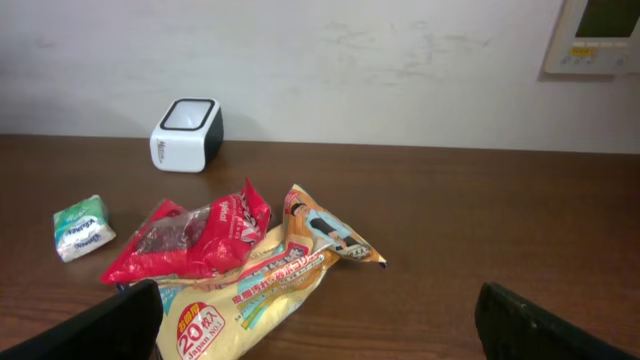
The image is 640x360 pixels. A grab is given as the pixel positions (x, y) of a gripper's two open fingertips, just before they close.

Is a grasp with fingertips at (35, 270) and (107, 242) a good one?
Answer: No

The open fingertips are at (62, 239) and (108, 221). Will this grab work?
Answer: No

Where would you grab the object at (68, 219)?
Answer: [[48, 245], [121, 221]]

